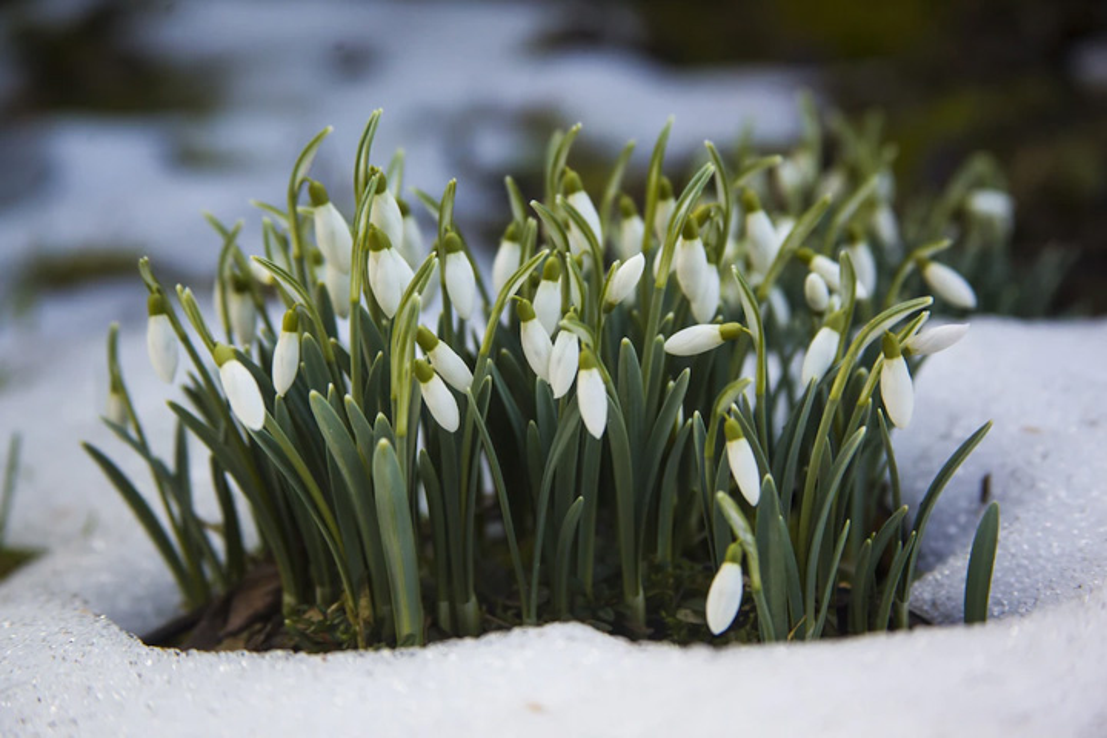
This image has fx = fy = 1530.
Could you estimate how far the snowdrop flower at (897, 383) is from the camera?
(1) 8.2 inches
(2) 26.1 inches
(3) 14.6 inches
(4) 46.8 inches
(3) 14.6 inches
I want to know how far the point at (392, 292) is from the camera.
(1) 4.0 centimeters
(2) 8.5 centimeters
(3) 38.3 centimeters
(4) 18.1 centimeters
(3) 38.3 centimeters
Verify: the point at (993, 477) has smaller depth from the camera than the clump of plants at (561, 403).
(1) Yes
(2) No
(2) No
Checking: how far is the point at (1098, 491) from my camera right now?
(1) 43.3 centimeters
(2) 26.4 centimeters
(1) 43.3 centimeters
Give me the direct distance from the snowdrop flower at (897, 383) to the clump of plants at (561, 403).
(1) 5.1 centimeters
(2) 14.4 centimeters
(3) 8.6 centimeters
(3) 8.6 centimeters
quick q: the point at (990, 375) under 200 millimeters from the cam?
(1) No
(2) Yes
(1) No
